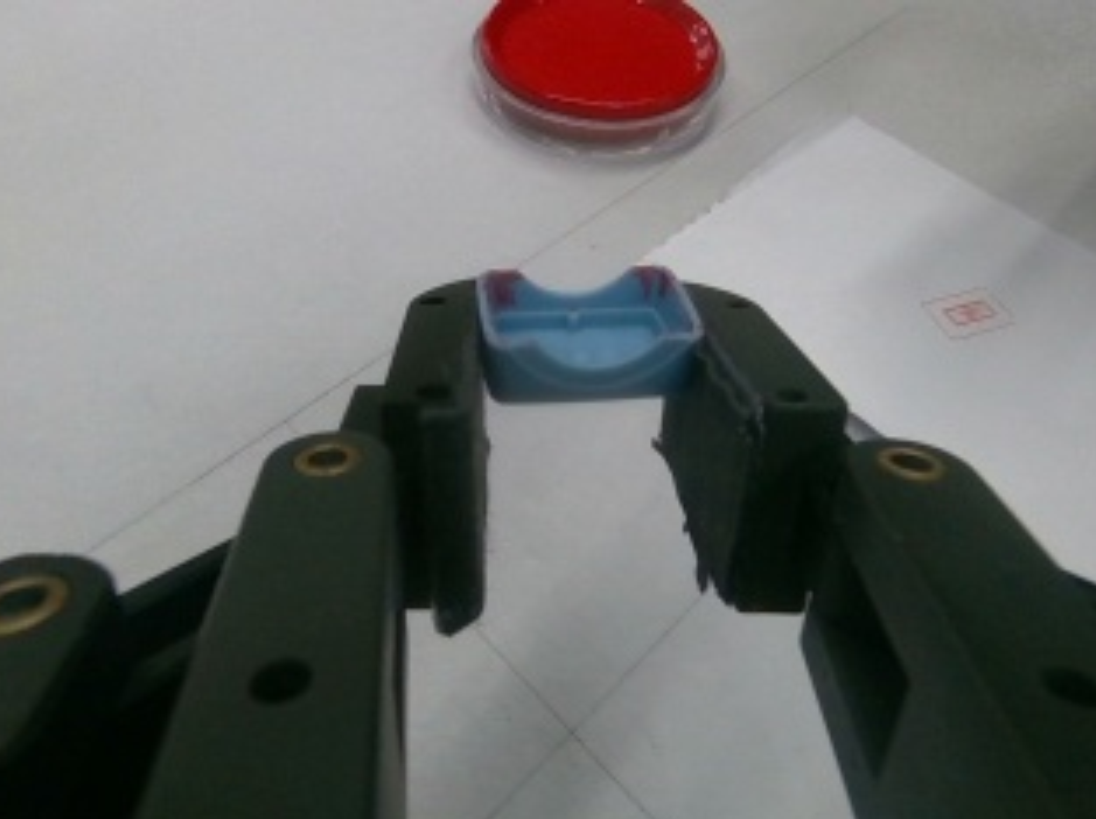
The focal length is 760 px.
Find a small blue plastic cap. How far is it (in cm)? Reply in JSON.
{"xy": [583, 334], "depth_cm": 8.3}
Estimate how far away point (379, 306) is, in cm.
19.4
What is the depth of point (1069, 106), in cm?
25.6
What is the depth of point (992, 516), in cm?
6.7
